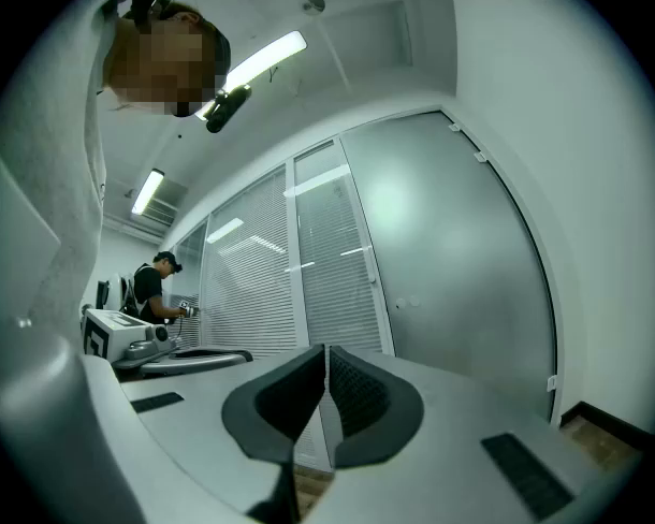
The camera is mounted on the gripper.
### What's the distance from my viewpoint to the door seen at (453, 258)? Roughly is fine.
63 cm

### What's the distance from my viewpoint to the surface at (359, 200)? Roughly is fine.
89 cm

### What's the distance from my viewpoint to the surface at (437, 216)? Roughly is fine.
70 cm

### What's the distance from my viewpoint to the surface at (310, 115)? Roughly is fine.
137 cm

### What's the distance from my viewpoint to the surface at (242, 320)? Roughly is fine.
105 cm

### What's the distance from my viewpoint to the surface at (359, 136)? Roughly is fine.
103 cm

